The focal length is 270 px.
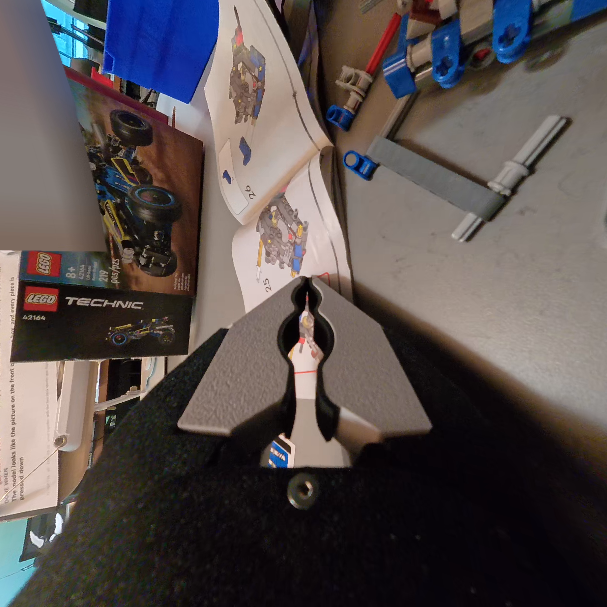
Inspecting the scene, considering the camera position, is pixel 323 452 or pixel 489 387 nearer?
pixel 489 387

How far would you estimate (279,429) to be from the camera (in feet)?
0.24

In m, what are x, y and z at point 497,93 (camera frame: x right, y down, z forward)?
(0.066, -0.071, 0.091)

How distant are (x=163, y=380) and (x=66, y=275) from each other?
0.777 feet

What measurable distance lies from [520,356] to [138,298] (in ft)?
1.00

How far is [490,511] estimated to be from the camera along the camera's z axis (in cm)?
4.9

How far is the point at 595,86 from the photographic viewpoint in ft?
0.24

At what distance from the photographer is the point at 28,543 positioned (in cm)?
152.1

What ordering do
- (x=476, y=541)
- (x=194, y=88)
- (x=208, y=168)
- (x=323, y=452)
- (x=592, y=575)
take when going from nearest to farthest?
(x=476, y=541)
(x=592, y=575)
(x=323, y=452)
(x=208, y=168)
(x=194, y=88)

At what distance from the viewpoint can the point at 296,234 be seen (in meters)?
0.16

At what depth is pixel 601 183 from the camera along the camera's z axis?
0.07 m

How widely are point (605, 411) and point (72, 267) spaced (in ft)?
1.11

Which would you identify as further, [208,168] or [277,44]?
[208,168]

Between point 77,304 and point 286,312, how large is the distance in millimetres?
241

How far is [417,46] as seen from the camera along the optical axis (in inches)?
3.41

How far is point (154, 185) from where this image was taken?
0.944 ft

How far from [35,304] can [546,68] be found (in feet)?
1.11

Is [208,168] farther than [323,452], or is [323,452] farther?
[208,168]

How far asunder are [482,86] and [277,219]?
0.365ft

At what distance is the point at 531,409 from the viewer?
76 mm

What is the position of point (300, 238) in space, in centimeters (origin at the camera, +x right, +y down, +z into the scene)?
(-0.2, -3.8, 15.7)

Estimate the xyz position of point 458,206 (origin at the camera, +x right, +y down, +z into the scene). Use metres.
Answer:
(0.054, -0.034, 0.092)

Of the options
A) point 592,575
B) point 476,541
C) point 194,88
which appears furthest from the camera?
point 194,88
